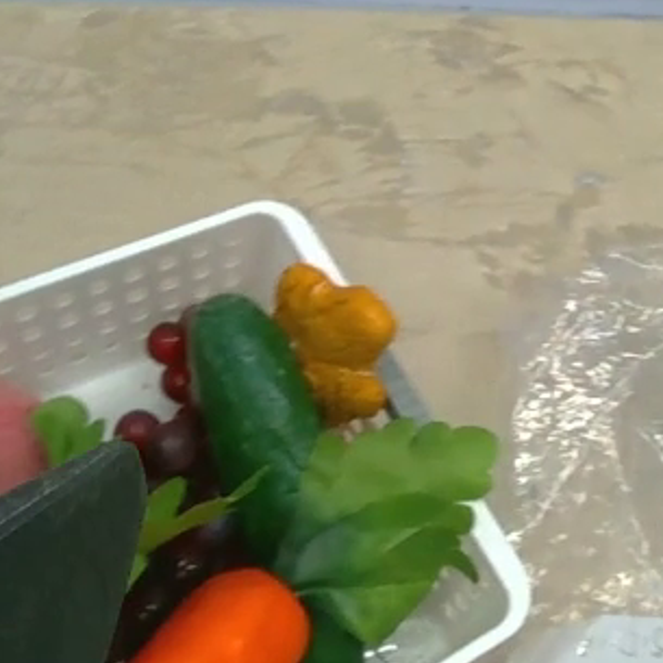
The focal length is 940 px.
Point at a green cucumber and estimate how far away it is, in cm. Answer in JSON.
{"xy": [264, 420], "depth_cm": 35.5}
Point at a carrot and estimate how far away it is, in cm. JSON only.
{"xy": [218, 659], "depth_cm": 30.1}
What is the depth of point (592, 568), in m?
0.45
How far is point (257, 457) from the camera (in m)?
0.35
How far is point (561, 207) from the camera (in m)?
0.56
